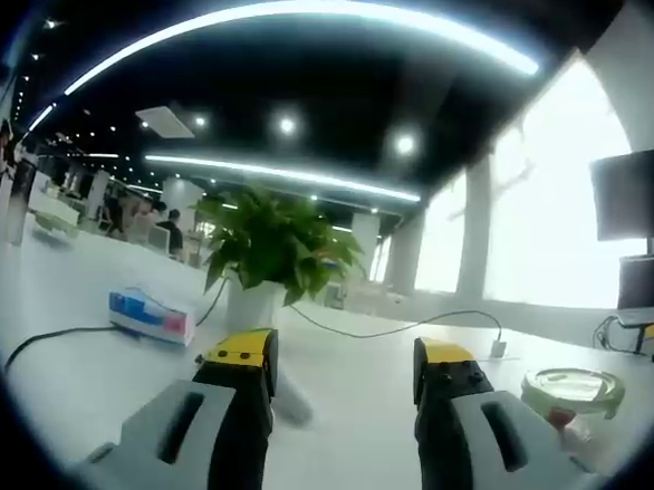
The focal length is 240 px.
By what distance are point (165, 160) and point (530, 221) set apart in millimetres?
6604

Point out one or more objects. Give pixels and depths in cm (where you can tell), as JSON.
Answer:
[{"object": "round clear container", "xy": [573, 392]}, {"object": "potted green plant", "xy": [267, 247], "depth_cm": 39.9}]

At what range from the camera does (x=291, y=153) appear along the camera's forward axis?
3.780 metres

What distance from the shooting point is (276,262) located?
0.403m

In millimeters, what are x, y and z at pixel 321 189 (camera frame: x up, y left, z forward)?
(1145, 110, 4764)

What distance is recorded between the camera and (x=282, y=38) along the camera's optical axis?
1.645 metres

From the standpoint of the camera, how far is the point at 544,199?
50.25 inches

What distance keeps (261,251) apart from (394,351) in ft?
1.375

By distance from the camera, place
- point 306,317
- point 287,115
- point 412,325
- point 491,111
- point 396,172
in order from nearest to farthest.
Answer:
point 306,317, point 412,325, point 491,111, point 287,115, point 396,172

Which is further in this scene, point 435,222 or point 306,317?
point 435,222

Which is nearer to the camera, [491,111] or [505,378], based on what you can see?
[505,378]

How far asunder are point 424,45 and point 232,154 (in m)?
3.744

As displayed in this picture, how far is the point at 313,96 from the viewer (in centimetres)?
247.5

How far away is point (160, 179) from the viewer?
14.911 ft

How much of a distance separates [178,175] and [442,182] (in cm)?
568.7

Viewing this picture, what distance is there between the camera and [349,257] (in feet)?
1.682

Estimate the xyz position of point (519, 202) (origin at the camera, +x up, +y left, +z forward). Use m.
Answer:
(0.378, -1.782, 1.628)

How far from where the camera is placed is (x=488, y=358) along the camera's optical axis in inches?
19.24
